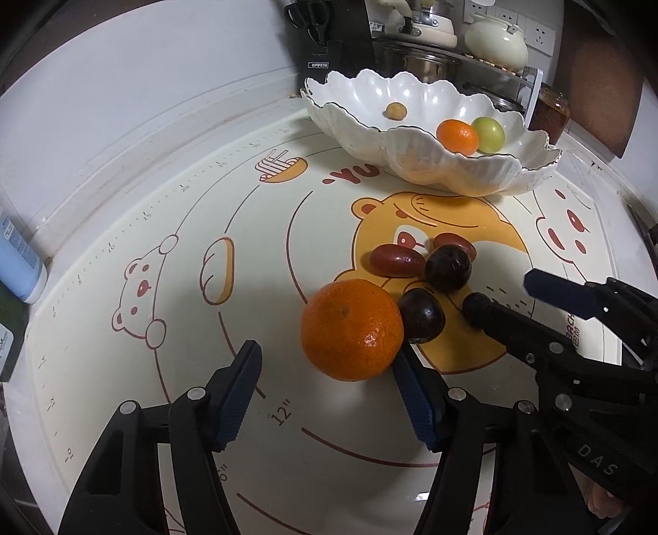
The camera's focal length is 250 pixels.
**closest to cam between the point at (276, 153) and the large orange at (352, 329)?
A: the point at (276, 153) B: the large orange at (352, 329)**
B: the large orange at (352, 329)

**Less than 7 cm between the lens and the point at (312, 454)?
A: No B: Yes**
A: No

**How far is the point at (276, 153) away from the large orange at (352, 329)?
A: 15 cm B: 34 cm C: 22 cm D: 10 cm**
C: 22 cm

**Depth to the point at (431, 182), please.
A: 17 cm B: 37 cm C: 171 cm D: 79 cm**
A: 17 cm

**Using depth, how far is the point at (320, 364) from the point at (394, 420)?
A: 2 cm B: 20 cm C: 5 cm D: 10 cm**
C: 5 cm

